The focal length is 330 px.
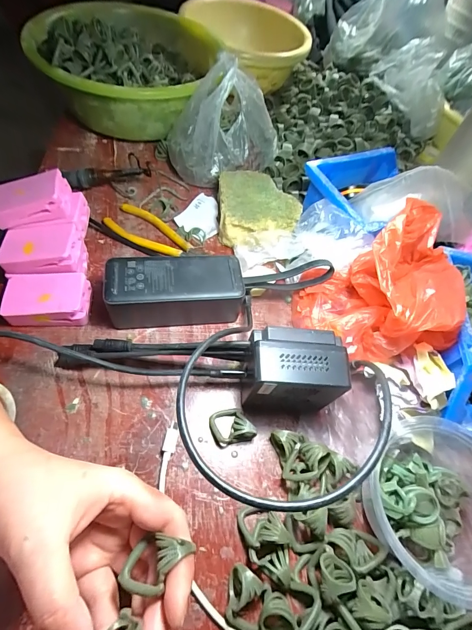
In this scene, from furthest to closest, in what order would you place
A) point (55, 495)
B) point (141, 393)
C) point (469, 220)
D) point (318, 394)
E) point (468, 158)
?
point (468, 158) → point (469, 220) → point (141, 393) → point (318, 394) → point (55, 495)

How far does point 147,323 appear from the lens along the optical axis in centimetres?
33.2

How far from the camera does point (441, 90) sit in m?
0.575

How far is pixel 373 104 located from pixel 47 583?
70.7 centimetres

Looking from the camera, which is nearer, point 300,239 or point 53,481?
point 53,481

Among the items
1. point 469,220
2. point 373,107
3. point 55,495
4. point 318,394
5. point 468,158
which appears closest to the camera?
point 55,495

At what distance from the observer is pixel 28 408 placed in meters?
0.284

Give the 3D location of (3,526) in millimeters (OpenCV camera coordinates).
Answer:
(-117, 106, 168)

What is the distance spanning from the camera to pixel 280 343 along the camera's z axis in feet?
0.873

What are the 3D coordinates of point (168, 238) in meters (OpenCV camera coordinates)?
(-0.082, -0.093, 0.406)

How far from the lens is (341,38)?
2.092ft

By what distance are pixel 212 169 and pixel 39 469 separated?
0.378 m

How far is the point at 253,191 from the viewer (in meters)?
0.416

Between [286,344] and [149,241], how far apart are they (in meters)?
0.216

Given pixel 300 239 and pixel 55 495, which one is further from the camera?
pixel 300 239

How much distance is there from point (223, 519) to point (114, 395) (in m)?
0.137

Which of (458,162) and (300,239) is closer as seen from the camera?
(300,239)

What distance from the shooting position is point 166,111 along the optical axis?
450mm

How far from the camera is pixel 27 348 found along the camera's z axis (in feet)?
1.022

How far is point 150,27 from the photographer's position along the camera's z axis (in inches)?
20.17

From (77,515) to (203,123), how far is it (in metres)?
0.420

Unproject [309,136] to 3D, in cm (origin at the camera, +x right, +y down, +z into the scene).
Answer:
(11.0, -26.7, 50.0)

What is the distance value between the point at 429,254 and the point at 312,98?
1.386 ft
